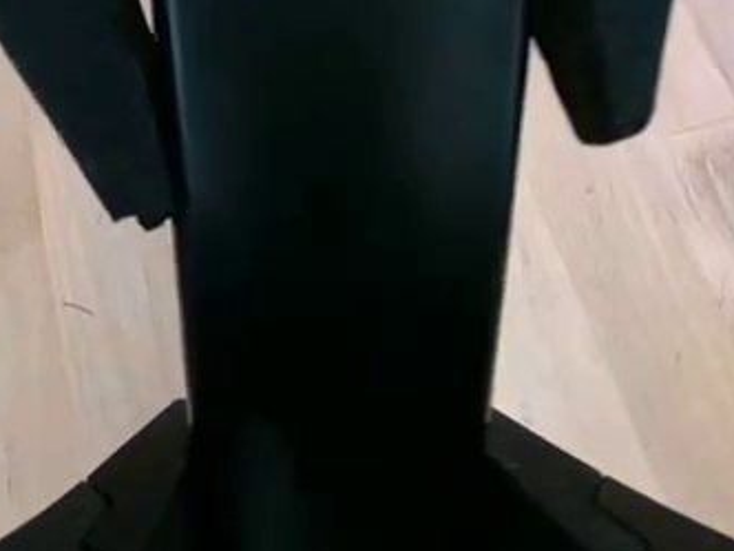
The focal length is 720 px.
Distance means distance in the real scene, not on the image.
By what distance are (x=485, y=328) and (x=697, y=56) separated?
30.2 centimetres

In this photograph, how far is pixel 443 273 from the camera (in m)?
0.07

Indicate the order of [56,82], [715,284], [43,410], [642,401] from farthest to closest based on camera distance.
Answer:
[715,284] > [642,401] > [43,410] > [56,82]

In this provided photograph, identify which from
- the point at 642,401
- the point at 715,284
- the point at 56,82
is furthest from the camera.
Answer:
the point at 715,284

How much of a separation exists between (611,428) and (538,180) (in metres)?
0.10

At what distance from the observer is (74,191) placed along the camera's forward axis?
269 mm

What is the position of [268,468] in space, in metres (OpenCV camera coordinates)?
(-0.010, 0.020, 0.073)

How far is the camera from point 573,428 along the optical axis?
258 mm

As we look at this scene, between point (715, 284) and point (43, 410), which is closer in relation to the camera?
point (43, 410)

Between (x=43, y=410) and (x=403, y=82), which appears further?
(x=43, y=410)

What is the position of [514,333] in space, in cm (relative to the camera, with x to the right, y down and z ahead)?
(5.1, 2.1, 26.9)

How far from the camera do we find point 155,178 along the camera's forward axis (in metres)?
0.06

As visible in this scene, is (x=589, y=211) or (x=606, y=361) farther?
(x=589, y=211)

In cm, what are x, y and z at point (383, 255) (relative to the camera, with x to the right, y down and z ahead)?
(0.1, -0.2, 6.4)

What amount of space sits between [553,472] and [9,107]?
277mm

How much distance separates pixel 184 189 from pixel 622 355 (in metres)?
0.24

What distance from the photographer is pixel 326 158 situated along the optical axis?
0.199 ft

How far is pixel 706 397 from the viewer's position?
0.27 m

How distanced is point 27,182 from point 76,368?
0.08 m

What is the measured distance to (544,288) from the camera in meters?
0.28

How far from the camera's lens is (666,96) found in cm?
31.7

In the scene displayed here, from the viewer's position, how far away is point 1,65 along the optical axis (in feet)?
0.94

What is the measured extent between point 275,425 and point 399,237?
0.075ft
